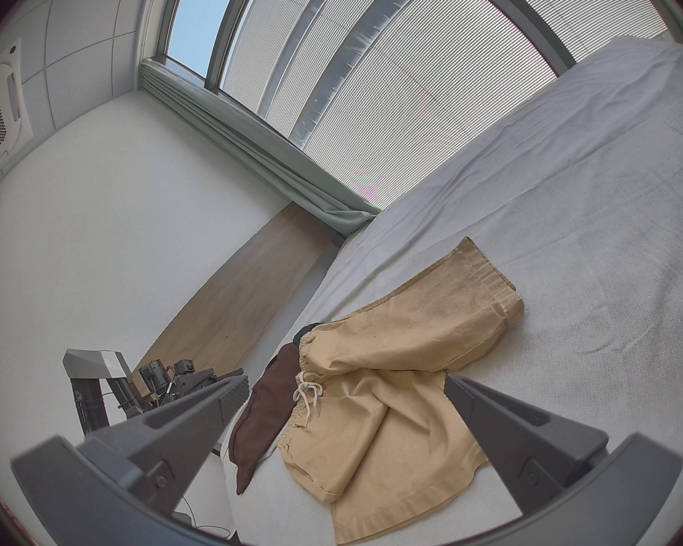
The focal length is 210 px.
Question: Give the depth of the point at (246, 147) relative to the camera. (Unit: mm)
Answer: About 1170 millimeters

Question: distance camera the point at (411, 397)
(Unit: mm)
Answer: About 230 millimeters

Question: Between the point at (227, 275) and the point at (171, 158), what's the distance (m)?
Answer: About 0.962 meters

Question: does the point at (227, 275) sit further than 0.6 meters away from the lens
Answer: Yes

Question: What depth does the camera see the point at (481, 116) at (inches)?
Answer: About 28.9 inches

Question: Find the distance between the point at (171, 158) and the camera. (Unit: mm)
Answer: About 1078 millimeters

